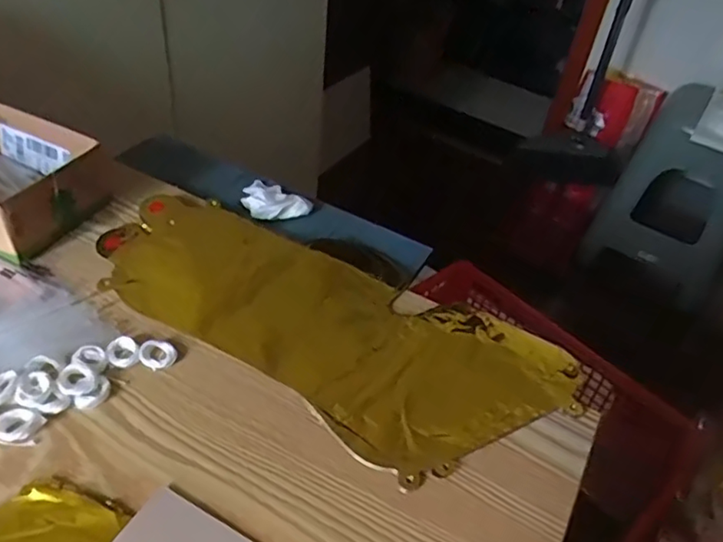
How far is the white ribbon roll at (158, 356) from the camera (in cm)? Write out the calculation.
Edges: (138, 354), (177, 354)
True size ≈ 3.2 cm
Apparent size = 177 - 138 = 39 px
Focal length ≈ 600 px
Depth = focal length * true size / apparent size = 600 * 3.2 / 39 = 49.2 cm
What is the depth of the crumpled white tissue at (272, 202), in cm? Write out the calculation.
Edges: (242, 191), (311, 211)
True size ≈ 8.1 cm
Apparent size = sqrt((311 - 242)^2 + (211 - 191)^2) = 72 px
Depth = focal length * true size / apparent size = 600 * 8.1 / 72 = 67.5 cm
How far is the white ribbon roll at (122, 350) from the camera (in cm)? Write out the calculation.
Edges: (105, 352), (138, 352)
True size ≈ 2.7 cm
Apparent size = 138 - 105 = 33 px
Depth = focal length * true size / apparent size = 600 * 2.7 / 33 = 49.1 cm
